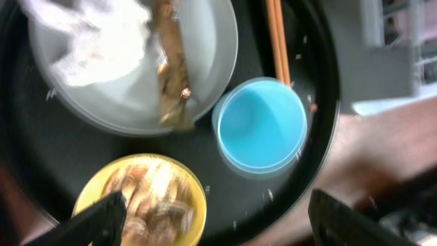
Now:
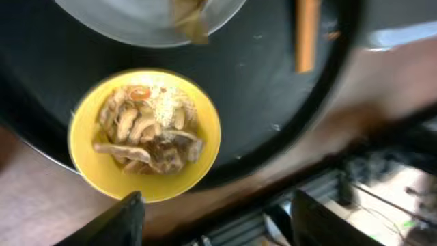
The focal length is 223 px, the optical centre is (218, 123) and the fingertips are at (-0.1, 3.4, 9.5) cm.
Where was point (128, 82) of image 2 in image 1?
[128, 163]
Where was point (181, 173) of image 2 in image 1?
[174, 244]
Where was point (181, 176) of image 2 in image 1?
out of view
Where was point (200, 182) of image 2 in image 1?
out of view
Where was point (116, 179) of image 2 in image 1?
out of view
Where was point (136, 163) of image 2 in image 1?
[134, 234]
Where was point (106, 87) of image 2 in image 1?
[111, 167]
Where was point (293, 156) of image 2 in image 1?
[293, 223]
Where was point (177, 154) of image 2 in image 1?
[169, 225]
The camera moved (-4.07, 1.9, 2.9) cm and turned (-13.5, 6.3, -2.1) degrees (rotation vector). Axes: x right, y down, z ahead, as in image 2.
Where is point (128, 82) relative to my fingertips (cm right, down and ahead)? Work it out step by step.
Same point in image 1: (128, 163)
Lens distortion: small
With the camera's turn undone = (128, 163) rotated by (13.5, -6.3, 2.1) degrees = (99, 107)
Shift in x = 99 − 128 = -29 px
Pixels from centre = 99 − 218 = -119 px
Depth = (focal length × move right − pixels from centre × move ahead) ÷ shift = (223 × (-4.07) − (-119) × 2.9) ÷ (-29) = (-907.61 − (-345.1)) ÷ (-29) = -562.51 ÷ (-29) = 19.4 cm
Right of the camera ≈ -8.0 cm
Down from the camera ≈ -3.6 cm
From the fingertips = (right, down, depth) − fingertips = (-8.0, -3.6, 19.4) − (-0.1, 3.4, 9.5) = (-7.9, -7.0, 9.9) cm
Would closing now pinch that exact spot? no
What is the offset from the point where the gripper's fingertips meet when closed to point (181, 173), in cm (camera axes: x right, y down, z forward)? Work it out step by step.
Same point in image 1: (174, 244)
Lens distortion: small
With the camera's turn undone = (174, 244) rotated by (13.5, -6.3, 2.1) degrees = (150, 183)
Shift in x = 150 − 181 = -31 px
Pixels from centre = 150 − 218 = -68 px
Depth = (focal length × move right − pixels from centre × move ahead) ÷ shift = (223 × (-4.07) − (-68) × 2.9) ÷ (-31) = (-907.61 − (-197.2)) ÷ (-31) = -710.41 ÷ (-31) = 22.9 cm
Right of the camera = (x − centre x) × depth ÷ focal length = (181 − 218) × 22.9 ÷ 223 = -3.8 cm
Down from the camera = (y − centre y) × depth ÷ focal length = (173 − 123) × 22.9 ÷ 223 = 5.1 cm
From the fingertips = (right, down, depth) − fingertips = (-3.8, 5.1, 22.9) − (-0.1, 3.4, 9.5) = (-3.7, 1.7, 13.4) cm
Would closing now pinch that exact spot? no
